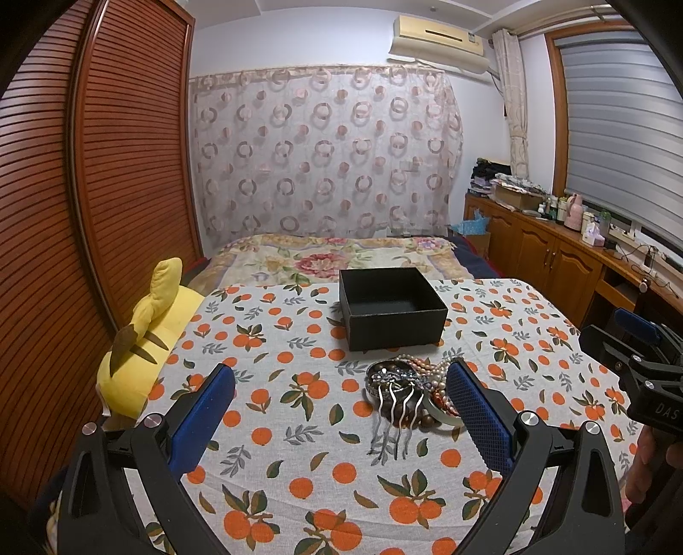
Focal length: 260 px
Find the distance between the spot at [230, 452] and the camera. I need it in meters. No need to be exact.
0.2
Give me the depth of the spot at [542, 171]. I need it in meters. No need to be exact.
1.5
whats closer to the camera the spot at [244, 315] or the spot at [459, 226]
spot at [244, 315]
